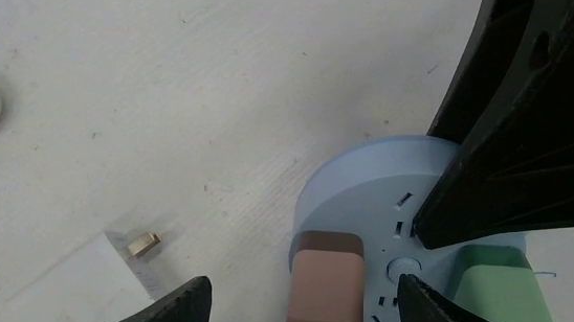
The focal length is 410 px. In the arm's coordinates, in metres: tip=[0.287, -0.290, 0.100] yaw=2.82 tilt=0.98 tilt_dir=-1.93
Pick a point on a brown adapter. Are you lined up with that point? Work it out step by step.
Brown adapter: pixel (325, 316)
Going straight down, the gripper lands at: (305, 281)
Error right in the image ≈ 0.007 m
Error up in the image ≈ -0.010 m
Image right, in the arm's axes = (cos(yaw), sin(yaw)) = (cos(2.82), sin(2.82)) = (-0.949, 0.316)
Image up, in the arm's axes = (-sin(yaw), cos(yaw)) = (-0.316, -0.949)
Move = error right × image right + error up × image up = 0.007 × (-0.949, 0.316) + (-0.010) × (-0.316, -0.949) = (-0.003, 0.012) m
New position = tip + move = (0.287, -0.290) + (-0.003, 0.012) = (0.284, -0.278) m
Length of the move = √((-0.003)² + 0.012²) = 0.012 m
Lined up (within 0.02 m)? 0.012 < 0.02, so yes
